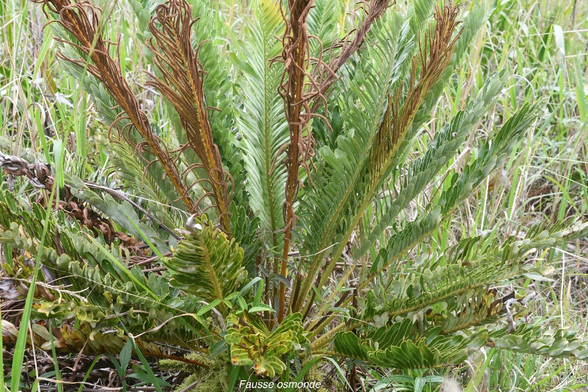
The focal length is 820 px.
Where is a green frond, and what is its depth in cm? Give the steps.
Location: (357, 134)
Opposite edges: (313, 263), (398, 14)
Apparent span = sqrt((398 - 313)^2 + (263 - 14)^2) = 263 px
Actual span: about 52.0 cm
Depth = focal length * actual span / apparent span = 820 * 52.0 / 263 = 162.1 cm
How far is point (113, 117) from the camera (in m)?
1.756
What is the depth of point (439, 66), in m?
1.528
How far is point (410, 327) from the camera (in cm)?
153.6
